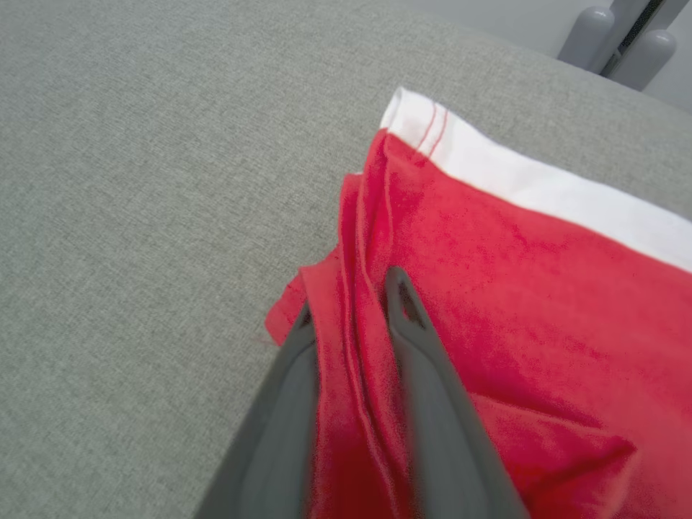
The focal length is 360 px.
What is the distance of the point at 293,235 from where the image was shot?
0.157 m

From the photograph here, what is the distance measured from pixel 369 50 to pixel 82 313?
19.8 cm

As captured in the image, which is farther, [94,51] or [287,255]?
[94,51]

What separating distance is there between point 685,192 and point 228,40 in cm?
26.0

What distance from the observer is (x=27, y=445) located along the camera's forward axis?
0.453 ft

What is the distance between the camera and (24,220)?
17.2 centimetres

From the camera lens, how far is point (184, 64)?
0.668 feet

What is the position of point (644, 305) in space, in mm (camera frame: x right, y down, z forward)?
(124, 19, 139)

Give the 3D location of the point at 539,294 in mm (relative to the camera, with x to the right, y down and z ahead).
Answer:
(79, 14, 141)

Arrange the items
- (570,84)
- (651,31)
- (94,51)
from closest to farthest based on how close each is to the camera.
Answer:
(570,84) → (94,51) → (651,31)

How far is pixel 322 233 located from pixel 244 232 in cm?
3.5

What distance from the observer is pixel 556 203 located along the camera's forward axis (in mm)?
157

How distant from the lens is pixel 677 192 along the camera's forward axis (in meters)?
0.158

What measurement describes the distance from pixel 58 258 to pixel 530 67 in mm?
267

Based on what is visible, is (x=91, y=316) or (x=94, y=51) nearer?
(x=91, y=316)

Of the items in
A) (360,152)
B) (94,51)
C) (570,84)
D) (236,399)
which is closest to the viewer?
(236,399)

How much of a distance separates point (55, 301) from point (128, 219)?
4.6 cm

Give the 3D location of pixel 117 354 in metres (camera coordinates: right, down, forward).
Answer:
(-0.092, 0.038, 0.146)

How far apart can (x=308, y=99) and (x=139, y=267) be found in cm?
11.7

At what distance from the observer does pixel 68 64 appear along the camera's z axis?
211 mm

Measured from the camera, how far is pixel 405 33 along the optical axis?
214 mm

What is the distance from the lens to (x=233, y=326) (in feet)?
0.475

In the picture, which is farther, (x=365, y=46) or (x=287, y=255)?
(x=365, y=46)
